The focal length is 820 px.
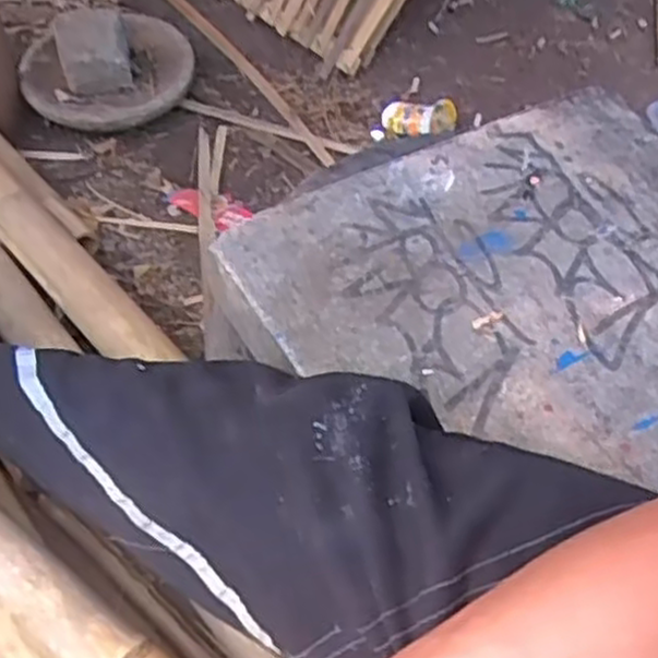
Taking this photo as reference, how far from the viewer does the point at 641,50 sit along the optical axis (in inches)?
51.23

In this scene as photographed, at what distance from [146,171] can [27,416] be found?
0.585 meters

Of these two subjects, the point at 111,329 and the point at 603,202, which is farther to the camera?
the point at 111,329

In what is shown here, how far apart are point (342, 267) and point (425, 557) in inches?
11.43

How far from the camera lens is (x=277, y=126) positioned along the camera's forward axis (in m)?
1.189

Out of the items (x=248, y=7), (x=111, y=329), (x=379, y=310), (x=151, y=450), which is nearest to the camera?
(x=151, y=450)

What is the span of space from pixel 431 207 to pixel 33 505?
468mm

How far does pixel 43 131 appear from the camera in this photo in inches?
45.44

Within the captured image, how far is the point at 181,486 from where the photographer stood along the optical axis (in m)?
0.545

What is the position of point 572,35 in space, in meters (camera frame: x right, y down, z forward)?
(0.395, -0.477, 1.318)

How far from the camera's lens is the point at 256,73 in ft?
4.059

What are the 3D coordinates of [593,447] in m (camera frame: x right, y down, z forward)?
(0.181, 0.081, 0.560)

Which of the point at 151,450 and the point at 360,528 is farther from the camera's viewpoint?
the point at 151,450

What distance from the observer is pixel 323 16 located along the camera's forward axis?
1265 millimetres

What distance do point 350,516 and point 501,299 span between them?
260 millimetres

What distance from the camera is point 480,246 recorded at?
2.194 feet

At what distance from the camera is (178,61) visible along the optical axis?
3.922ft

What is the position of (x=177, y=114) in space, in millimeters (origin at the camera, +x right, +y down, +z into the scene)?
(-223, -317, 1195)

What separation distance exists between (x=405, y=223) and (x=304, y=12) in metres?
0.731

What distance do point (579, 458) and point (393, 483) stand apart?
0.180 meters

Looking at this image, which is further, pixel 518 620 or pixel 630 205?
pixel 630 205

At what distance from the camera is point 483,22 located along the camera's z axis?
1327 millimetres

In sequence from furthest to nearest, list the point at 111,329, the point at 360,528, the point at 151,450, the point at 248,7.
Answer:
the point at 248,7
the point at 111,329
the point at 151,450
the point at 360,528
